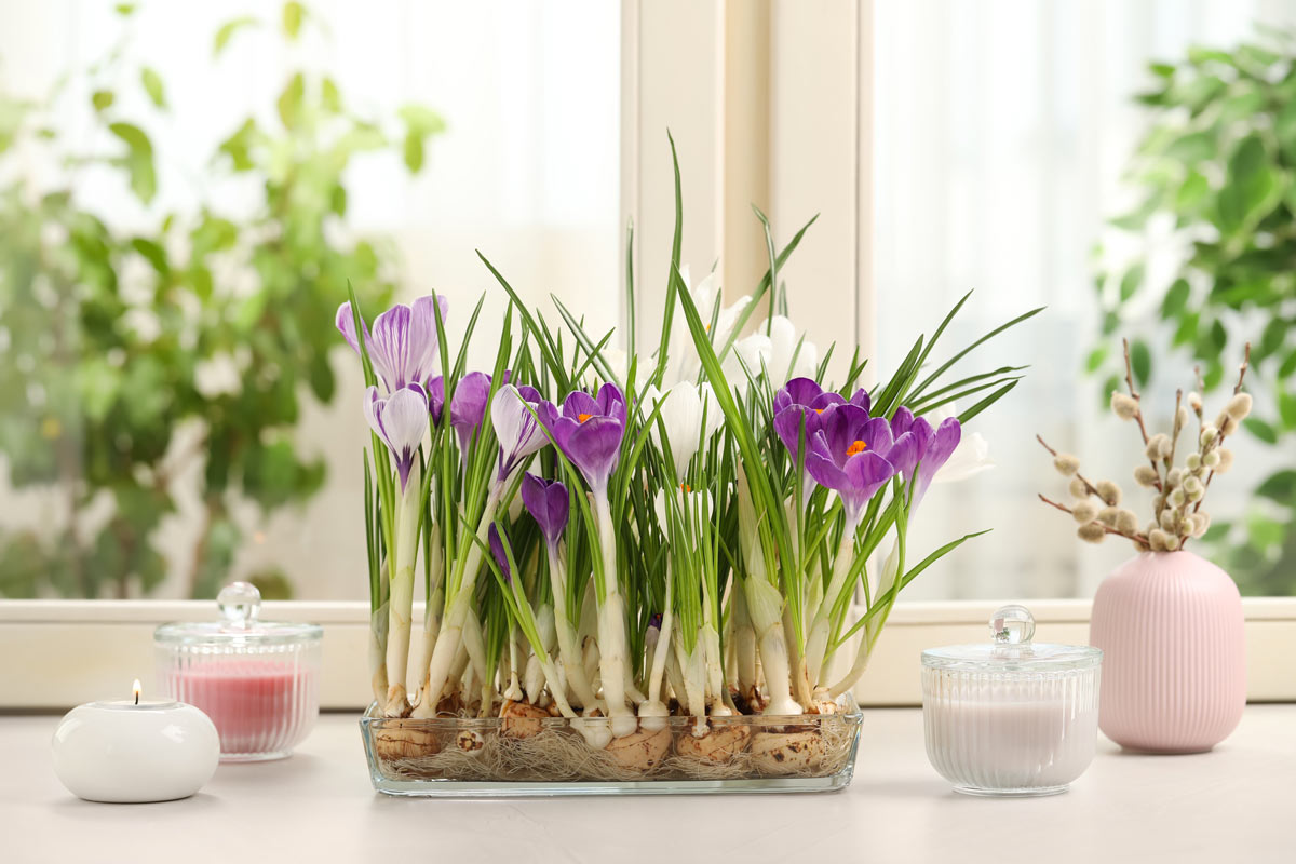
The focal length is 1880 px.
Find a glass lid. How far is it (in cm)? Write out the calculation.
Position in the image: (1012, 649)
Opposite edges: (922, 651), (1101, 650)
Size in the image = √((1101 − 922)² + (651 − 650)²) = 179 px
True size ≈ 8.3 cm
Depth = focal length × true size ÷ size in the image = 1880 × 8.3 ÷ 179 = 87.2 cm
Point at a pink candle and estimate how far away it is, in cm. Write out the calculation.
Position in the image: (245, 675)
Opposite edges: (175, 623), (305, 734)
Size in the image = √((305 − 175)² + (734 − 623)²) = 171 px
True size ≈ 8.7 cm
Depth = focal length × true size ÷ size in the image = 1880 × 8.7 ÷ 171 = 95.6 cm
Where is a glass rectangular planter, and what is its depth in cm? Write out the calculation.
Position in the image: (613, 761)
Opposite edges: (368, 758), (854, 754)
Size in the image = √((854 − 368)² + (758 − 754)²) = 486 px
True size ≈ 22.2 cm
Depth = focal length × true size ÷ size in the image = 1880 × 22.2 ÷ 486 = 85.9 cm
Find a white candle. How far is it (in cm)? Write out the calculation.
Position in the image: (135, 751)
Opposite edges: (54, 752), (219, 747)
Size in the image = √((219 − 54)² + (752 − 747)²) = 165 px
True size ≈ 7.4 cm
Depth = focal length × true size ÷ size in the image = 1880 × 7.4 ÷ 165 = 84.3 cm
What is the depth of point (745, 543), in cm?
86.4
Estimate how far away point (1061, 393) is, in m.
1.15
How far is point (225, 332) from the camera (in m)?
1.13
